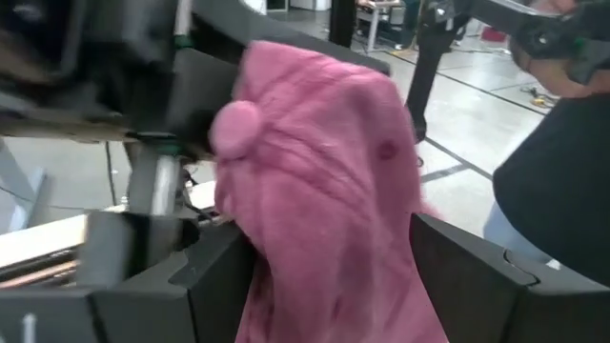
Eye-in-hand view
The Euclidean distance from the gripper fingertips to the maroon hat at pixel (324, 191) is 2 cm.
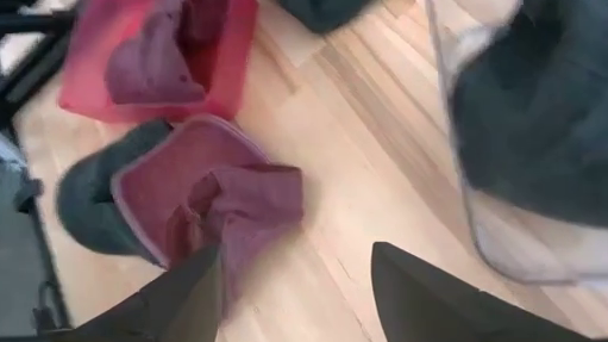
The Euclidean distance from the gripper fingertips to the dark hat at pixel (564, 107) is 24 cm.
